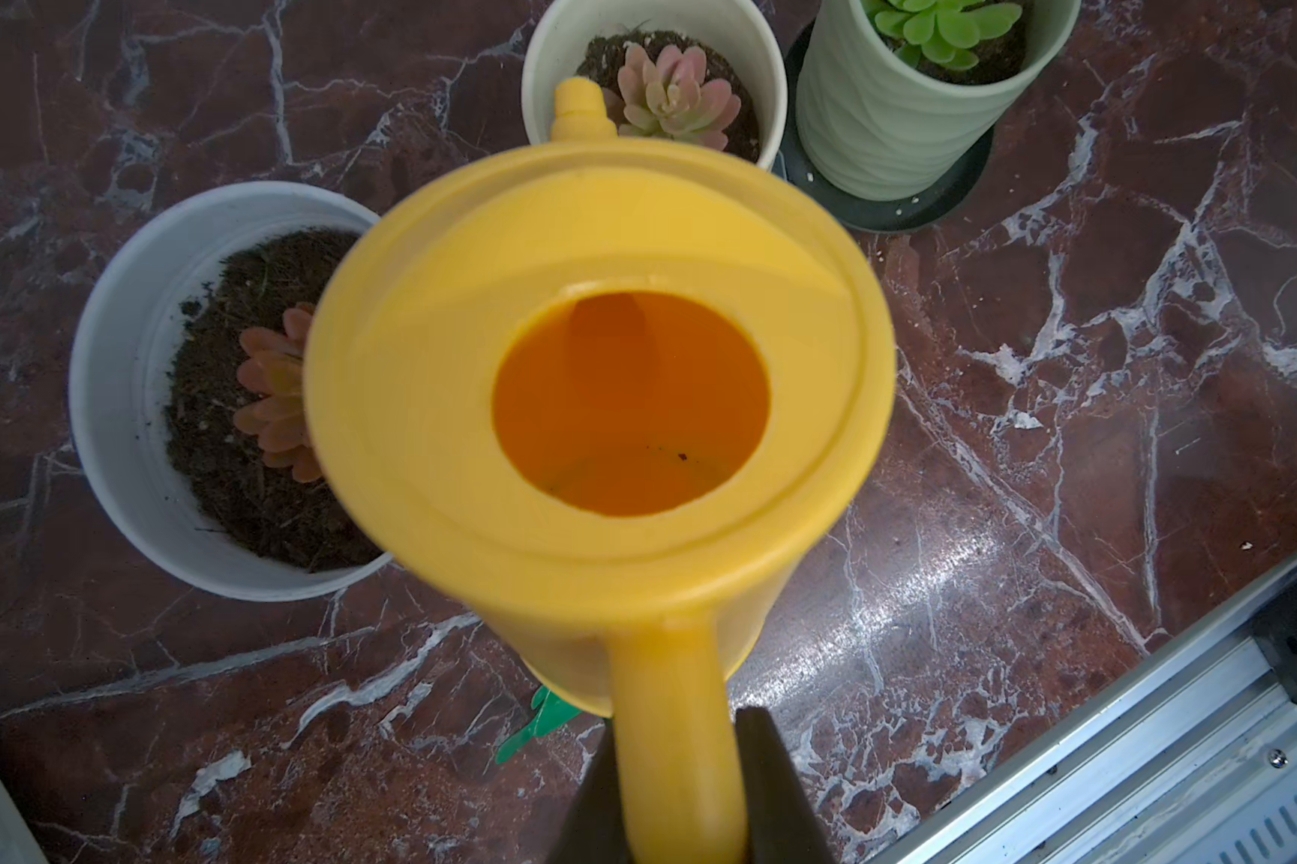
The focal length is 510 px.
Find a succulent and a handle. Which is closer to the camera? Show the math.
Succulent: at (665, 104), depth ≈ 20.0 cm
Handle: at (680, 773), depth ≈ 5.6 cm
Comparison: 5.6 < 20.0
Closer to the camera: handle
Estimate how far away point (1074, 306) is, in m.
0.30
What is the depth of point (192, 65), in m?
0.29
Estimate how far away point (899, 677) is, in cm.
29.3
